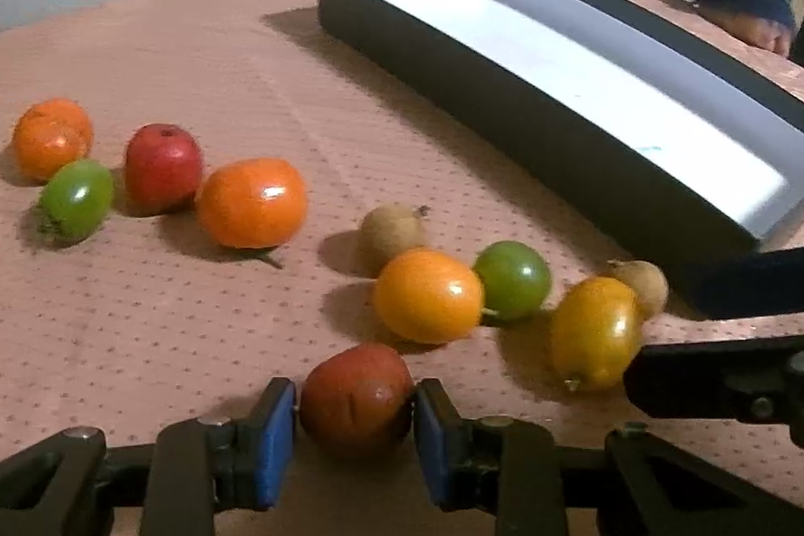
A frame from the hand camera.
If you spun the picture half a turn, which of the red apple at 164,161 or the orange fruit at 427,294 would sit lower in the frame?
the red apple

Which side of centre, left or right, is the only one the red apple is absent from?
right

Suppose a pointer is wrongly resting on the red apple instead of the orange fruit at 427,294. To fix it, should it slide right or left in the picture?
right

